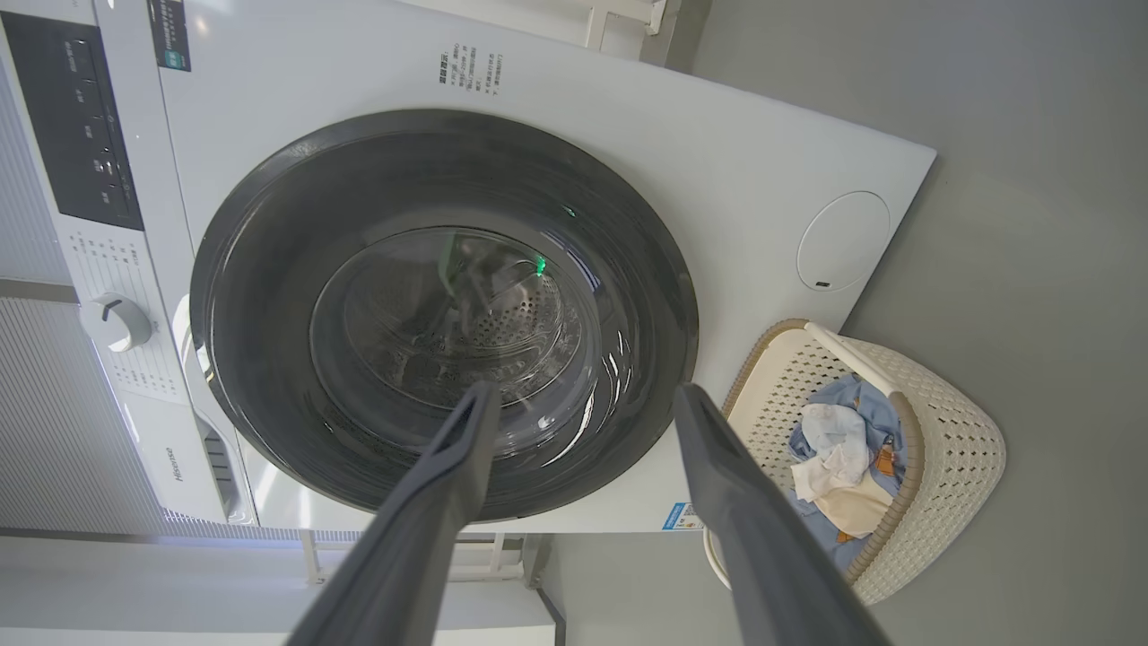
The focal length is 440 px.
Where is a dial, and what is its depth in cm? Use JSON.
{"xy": [115, 320], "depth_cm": 36.8}
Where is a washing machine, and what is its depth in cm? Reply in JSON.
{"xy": [734, 152], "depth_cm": 37.5}
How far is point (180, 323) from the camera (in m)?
0.39
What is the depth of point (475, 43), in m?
0.31
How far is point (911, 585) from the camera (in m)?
0.41
